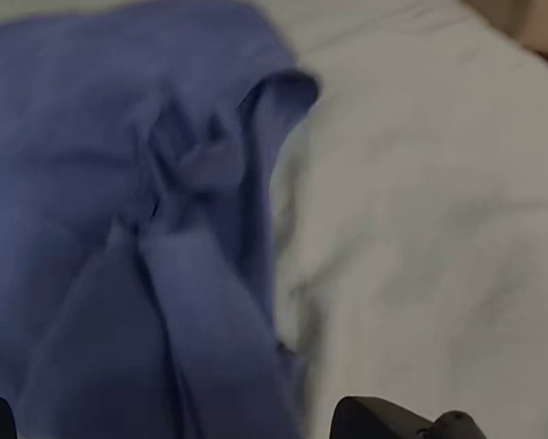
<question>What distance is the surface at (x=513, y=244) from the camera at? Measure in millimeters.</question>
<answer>It's roughly 194 mm from the lens.</answer>
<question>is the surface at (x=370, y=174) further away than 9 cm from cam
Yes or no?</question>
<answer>Yes</answer>
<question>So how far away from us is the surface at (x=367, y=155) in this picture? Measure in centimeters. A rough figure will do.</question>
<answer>21 cm or so.</answer>
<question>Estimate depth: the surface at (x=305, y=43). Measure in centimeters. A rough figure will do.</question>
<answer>I'd estimate 29 cm.</answer>
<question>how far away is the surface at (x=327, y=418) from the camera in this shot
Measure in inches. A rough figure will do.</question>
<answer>The surface at (x=327, y=418) sits about 5 in away.</answer>
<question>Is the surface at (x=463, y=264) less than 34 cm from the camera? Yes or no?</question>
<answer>Yes</answer>
